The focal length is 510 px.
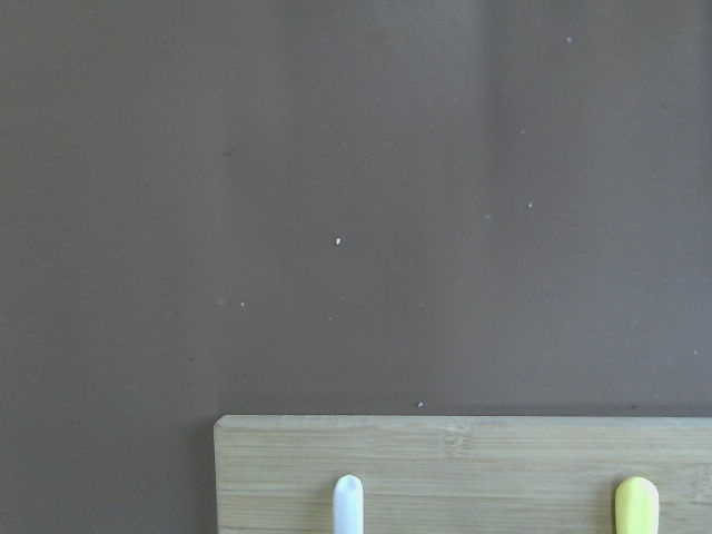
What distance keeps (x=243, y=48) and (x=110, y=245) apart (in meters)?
0.150

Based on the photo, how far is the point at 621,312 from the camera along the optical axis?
0.295m

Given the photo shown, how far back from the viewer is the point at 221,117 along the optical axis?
1.049 ft

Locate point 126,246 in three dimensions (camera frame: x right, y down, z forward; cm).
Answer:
(-14.8, -1.2, 33.0)

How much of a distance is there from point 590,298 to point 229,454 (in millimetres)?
232

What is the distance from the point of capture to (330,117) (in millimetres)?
312

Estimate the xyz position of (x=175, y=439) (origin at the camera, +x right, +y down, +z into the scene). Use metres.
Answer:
(-0.117, 0.112, 0.330)

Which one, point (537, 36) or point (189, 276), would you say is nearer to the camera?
point (537, 36)

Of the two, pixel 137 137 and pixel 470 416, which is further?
pixel 137 137

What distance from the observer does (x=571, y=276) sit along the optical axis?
0.978 ft

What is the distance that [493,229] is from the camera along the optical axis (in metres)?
0.303

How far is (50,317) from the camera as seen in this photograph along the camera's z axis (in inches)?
13.30

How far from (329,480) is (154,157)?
0.226 m

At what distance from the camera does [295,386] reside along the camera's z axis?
12.60 inches

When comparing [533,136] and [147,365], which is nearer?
[533,136]

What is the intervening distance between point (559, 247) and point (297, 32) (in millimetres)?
202

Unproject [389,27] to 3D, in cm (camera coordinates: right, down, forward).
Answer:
(1.9, -14.2, 30.6)

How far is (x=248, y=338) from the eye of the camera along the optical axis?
0.323 m

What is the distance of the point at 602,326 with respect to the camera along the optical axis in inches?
11.69

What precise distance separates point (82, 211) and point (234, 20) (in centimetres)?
15.5

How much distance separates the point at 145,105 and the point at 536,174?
0.245 metres
